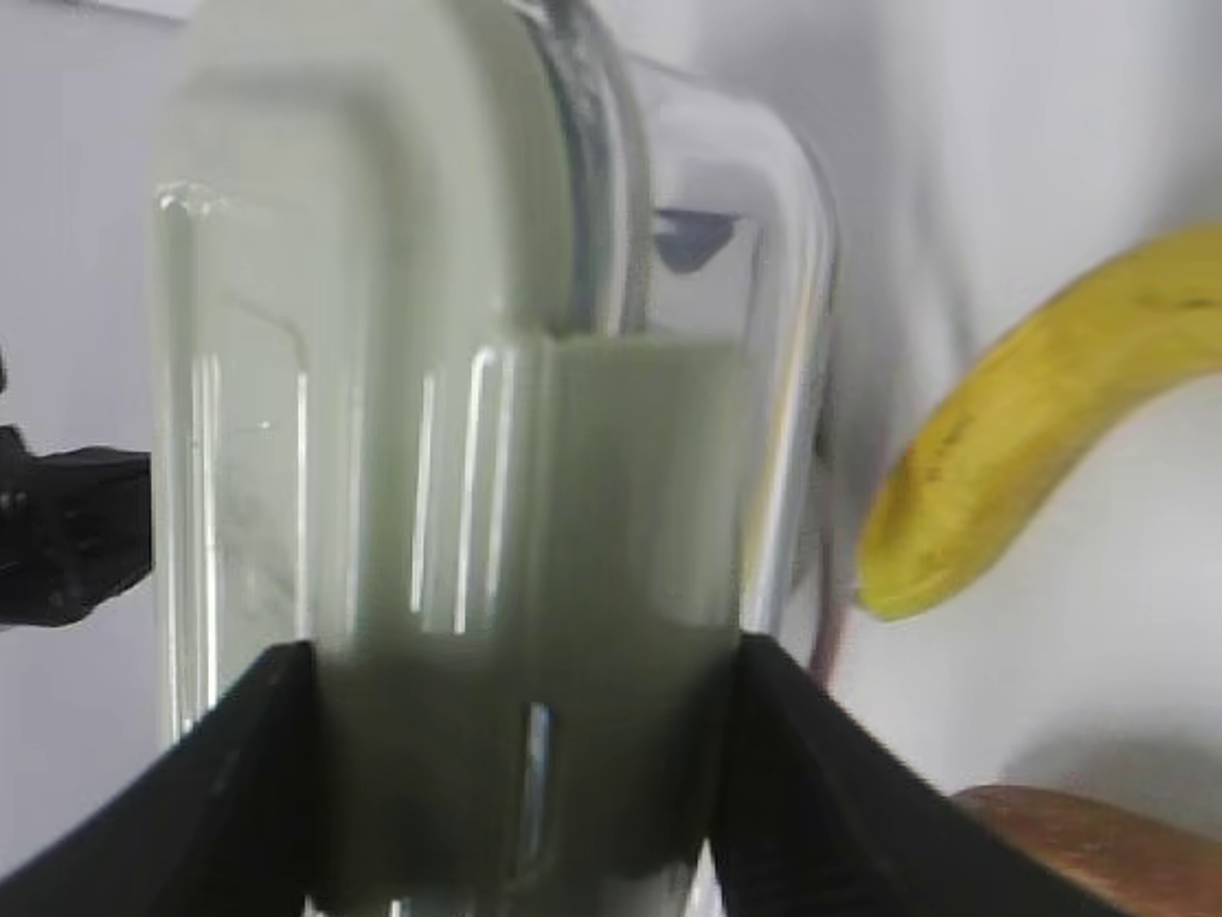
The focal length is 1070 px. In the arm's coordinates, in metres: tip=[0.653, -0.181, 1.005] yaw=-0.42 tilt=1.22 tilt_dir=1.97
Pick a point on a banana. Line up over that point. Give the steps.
Banana: pixel (1130, 330)
Going straight down, the gripper lands at: (514, 712)
Offset right in the picture ≈ -0.033 m (measured in the arm's xy plane; from this camera angle, the point appears right of the landing spot)
Offset up in the picture ≈ 0.096 m
Picture right, in the arm's axes = (cos(yaw), sin(yaw)) = (cos(-0.42), sin(-0.42)) = (0.913, -0.408)
Picture up, in the arm's axes = (-sin(yaw), cos(yaw)) = (0.408, 0.913)
Move = offset right × picture right + offset up × picture up = -0.033 × (0.913, -0.408) + 0.096 × (0.408, 0.913) = (0.009, 0.101) m
Target = tip + move = (0.653, -0.181) + (0.009, 0.101) = (0.662, -0.080) m
Distance to move = √(0.009² + 0.101²) = 0.101 m
Lined up before moving (within 0.02 m)? 0.101 ≥ 0.02, so no
